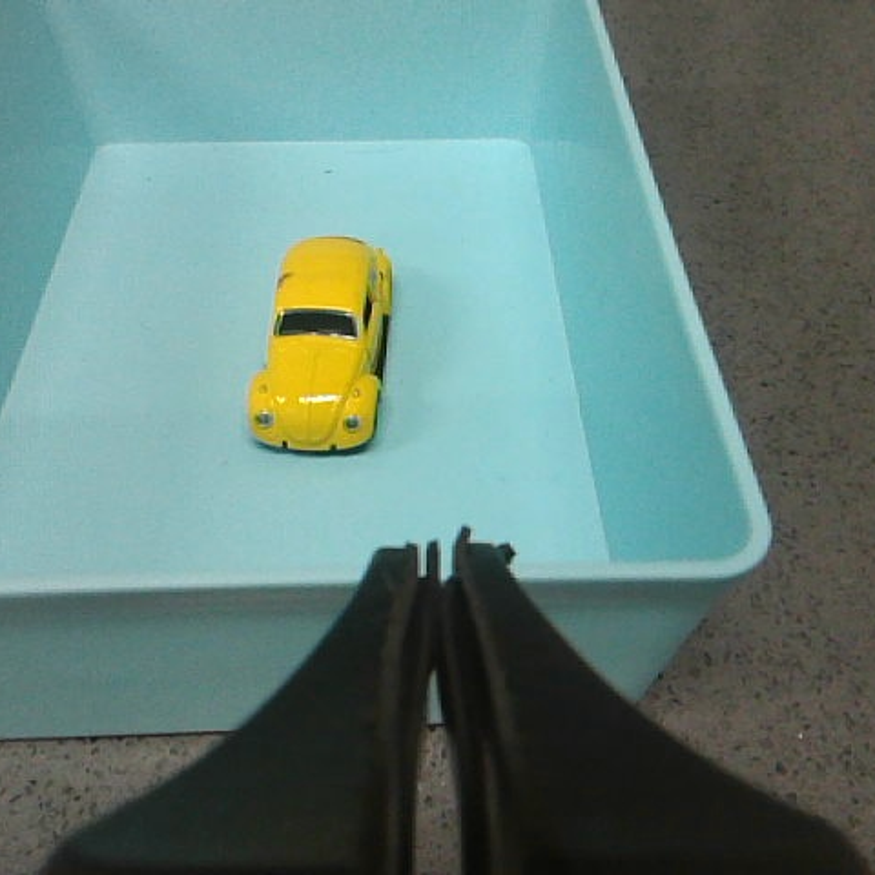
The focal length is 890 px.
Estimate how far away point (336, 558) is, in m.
0.299
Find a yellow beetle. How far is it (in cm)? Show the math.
Location: (316, 391)
Edges: (271, 337), (384, 352)
Span in the image = sqrt((384 - 271)^2 + (352 - 337)^2) = 114 px
Actual span ≈ 4.4 cm
Distance = focal length * actual span / span in the image = 890 * 4.4 / 114 = 34.4 cm
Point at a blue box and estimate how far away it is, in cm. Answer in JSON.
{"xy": [86, 560], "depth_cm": 29.7}
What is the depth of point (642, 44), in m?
0.523
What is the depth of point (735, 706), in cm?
26.9
